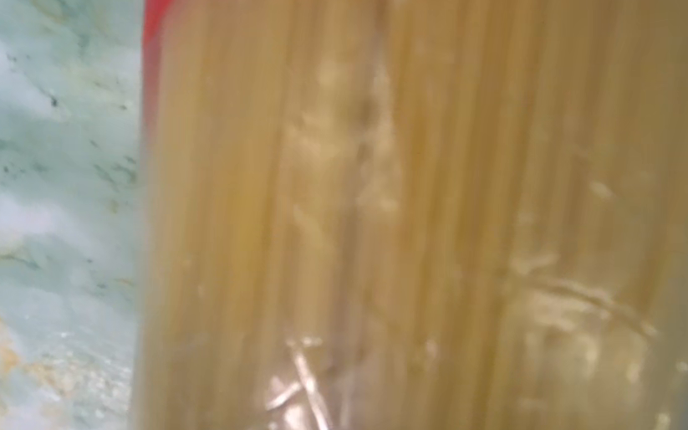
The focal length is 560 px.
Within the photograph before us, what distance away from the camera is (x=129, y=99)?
104 mm

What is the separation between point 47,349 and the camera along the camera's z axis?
105 millimetres

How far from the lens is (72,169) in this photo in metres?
0.105

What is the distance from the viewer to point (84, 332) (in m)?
0.104
